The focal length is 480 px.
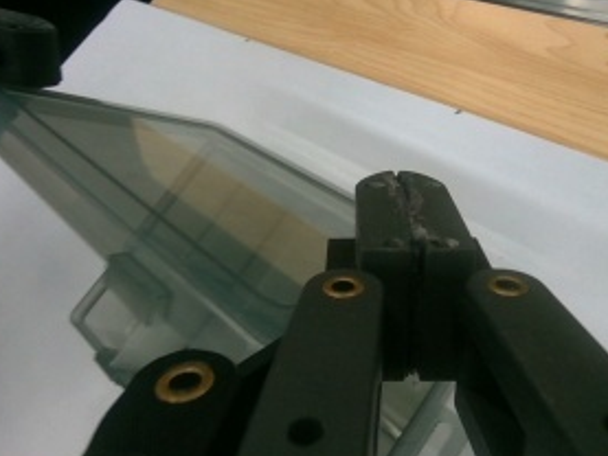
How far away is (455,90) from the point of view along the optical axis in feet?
1.024

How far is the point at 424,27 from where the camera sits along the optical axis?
0.348m

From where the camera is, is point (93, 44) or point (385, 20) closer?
point (385, 20)

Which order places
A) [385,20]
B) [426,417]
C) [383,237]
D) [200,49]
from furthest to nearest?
1. [200,49]
2. [385,20]
3. [426,417]
4. [383,237]

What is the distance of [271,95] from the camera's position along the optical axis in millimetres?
358

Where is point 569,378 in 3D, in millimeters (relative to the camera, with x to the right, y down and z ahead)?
(31, 17, 52)

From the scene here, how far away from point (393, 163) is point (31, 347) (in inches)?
11.02

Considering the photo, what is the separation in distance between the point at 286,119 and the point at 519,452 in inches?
11.88

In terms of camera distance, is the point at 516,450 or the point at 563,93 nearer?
the point at 516,450

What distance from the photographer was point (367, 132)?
0.996 feet

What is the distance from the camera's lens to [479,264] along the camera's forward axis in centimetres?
8.2

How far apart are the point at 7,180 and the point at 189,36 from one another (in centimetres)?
20.9

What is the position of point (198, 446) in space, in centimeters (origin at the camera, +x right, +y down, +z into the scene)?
(-1.1, 2.2, 5.0)

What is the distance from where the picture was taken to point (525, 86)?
0.290m

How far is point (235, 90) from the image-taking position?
377 mm

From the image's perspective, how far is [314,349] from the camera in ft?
0.203

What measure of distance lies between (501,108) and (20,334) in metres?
0.368
